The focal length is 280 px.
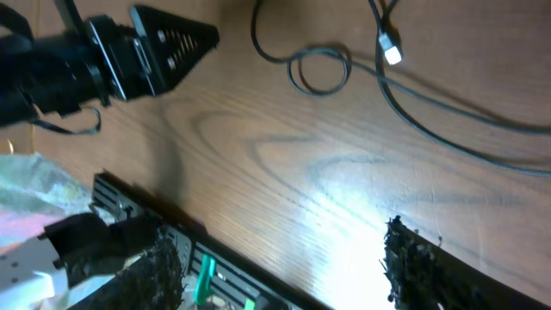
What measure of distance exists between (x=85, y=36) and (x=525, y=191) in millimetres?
390

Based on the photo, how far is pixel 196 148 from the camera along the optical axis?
0.44 meters

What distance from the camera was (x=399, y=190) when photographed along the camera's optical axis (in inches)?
11.63

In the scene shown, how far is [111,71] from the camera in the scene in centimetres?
21.5

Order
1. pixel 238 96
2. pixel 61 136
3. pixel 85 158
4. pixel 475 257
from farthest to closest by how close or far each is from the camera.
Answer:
pixel 61 136 → pixel 85 158 → pixel 238 96 → pixel 475 257

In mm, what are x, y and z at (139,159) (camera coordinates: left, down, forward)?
(249, 11, 521)

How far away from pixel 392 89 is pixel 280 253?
0.25 metres

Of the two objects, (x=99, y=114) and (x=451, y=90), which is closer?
(x=451, y=90)

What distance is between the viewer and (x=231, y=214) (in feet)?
1.37

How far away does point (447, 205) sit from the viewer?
27.4cm

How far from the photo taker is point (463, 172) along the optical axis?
0.26 metres

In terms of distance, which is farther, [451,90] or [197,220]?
[197,220]

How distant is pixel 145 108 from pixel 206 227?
24.0 cm

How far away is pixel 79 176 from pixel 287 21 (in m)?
0.60

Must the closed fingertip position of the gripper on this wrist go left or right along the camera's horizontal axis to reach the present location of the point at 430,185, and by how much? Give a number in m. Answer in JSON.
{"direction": "right", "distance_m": 0.158}

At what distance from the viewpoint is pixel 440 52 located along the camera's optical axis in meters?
0.27

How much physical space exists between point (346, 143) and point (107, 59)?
244mm

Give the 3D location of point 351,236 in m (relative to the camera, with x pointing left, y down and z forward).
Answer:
(-0.092, 0.097, 0.327)

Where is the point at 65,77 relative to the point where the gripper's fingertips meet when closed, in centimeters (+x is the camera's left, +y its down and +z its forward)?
(15.7, -9.3, 11.5)

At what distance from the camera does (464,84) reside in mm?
258

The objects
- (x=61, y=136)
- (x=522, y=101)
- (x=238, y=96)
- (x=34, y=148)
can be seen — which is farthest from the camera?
(x=34, y=148)

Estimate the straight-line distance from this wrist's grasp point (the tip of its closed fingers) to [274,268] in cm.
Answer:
31.8

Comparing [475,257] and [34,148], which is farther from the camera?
[34,148]

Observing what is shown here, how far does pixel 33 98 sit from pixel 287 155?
25.5 cm

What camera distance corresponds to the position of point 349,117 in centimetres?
31.5

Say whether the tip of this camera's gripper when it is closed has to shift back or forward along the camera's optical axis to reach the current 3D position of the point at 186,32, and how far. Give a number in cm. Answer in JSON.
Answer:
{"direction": "forward", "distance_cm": 14.0}

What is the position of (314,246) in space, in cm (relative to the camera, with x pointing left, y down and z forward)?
(-5.3, 11.7, 35.3)
